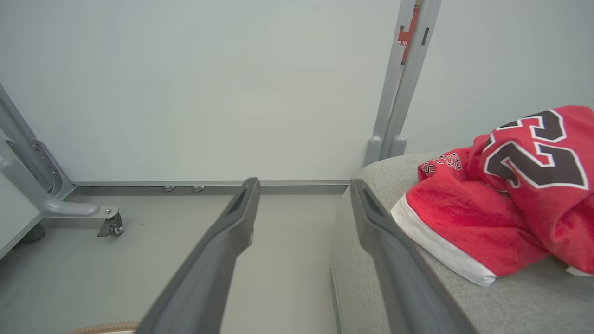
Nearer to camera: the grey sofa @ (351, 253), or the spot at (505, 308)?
the spot at (505, 308)
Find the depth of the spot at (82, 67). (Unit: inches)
around 19.7 inches
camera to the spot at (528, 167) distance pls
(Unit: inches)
around 6.7 inches
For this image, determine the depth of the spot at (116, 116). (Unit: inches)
around 22.6 inches
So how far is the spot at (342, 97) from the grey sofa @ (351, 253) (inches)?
around 15.1 inches
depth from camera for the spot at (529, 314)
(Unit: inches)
around 6.5 inches
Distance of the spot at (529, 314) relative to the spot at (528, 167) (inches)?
around 4.5 inches
